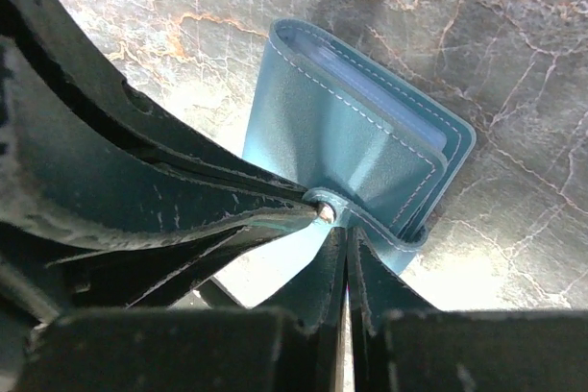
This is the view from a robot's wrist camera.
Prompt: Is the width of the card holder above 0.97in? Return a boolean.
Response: True

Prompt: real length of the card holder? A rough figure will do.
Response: In real life, the card holder is about 3in long.

